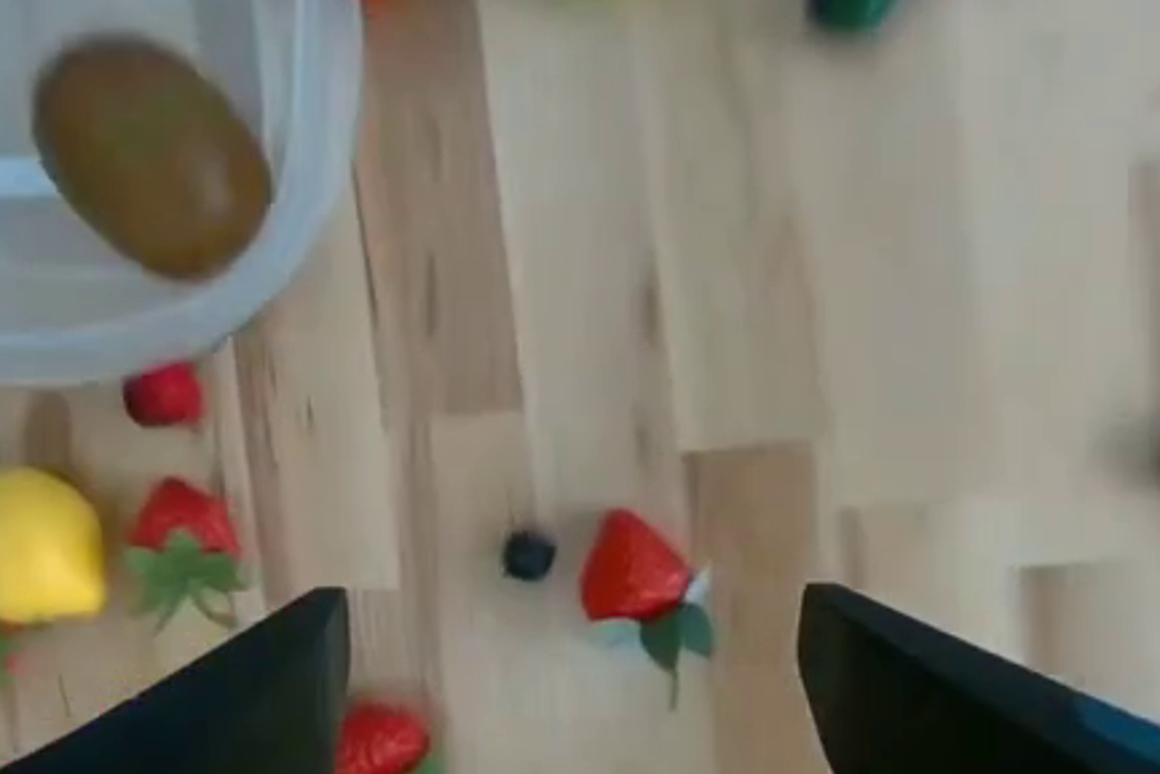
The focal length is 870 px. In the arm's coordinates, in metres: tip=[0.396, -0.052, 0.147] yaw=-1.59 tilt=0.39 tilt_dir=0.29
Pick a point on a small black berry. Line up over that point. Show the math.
Small black berry: pixel (529, 550)
Going straight down, the gripper lands at: (597, 548)
Error right in the image ≈ -0.020 m
Error up in the image ≈ -0.001 m
Image right, in the arm's axes = (cos(yaw), sin(yaw)) = (cos(-1.59), sin(-1.59)) = (-0.019, -1.000)
Image up, in the arm's axes = (-sin(yaw), cos(yaw)) = (1.000, -0.019)
Move = error right × image right + error up × image up = -0.020 × (-0.019, -1.000) + (-0.001) × (1.000, -0.019) = (-0.001, 0.020) m
Target = tip + move = (0.396, -0.052) + (-0.001, 0.020) = (0.395, -0.032) m
Distance to move = √((-0.001)² + 0.020²) = 0.02002 m
Lined up before moving (within 0.02 m)? 0.02002 ≥ 0.02, so no
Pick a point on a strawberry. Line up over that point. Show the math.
Strawberry: pixel (183, 547)
Going straight down, the gripper lands at: (597, 548)
Error right in the image ≈ -0.117 m
Error up in the image ≈ 0.000 m
Image right, in the arm's axes = (cos(yaw), sin(yaw)) = (cos(-1.59), sin(-1.59)) = (-0.019, -1.000)
Image up, in the arm's axes = (-sin(yaw), cos(yaw)) = (1.000, -0.019)
Move = error right × image right + error up × image up = -0.117 × (-0.019, -1.000) + 0.000 × (1.000, -0.019) = (0.002, 0.117) m
Target = tip + move = (0.396, -0.052) + (0.002, 0.117) = (0.398, 0.065) m
Distance to move = √(0.002² + 0.117²) = 0.117 m
Lined up before moving (within 0.02 m)? 0.117 ≥ 0.02, so no
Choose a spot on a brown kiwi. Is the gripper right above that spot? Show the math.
Brown kiwi: pixel (148, 148)
Going straight down, the gripper lands at: (597, 548)
Error right in the image ≈ -0.116 m
Error up in the image ≈ 0.106 m
Image right, in the arm's axes = (cos(yaw), sin(yaw)) = (cos(-1.59), sin(-1.59)) = (-0.019, -1.000)
Image up, in the arm's axes = (-sin(yaw), cos(yaw)) = (1.000, -0.019)
Move = error right × image right + error up × image up = -0.116 × (-0.019, -1.000) + 0.106 × (1.000, -0.019) = (0.108, 0.114) m
Target = tip + move = (0.396, -0.052) + (0.108, 0.114) = (0.504, 0.062) m
Distance to move = √(0.108² + 0.114²) = 0.157 m
Lined up (within 0.02 m)? 0.157 ≥ 0.02, so no
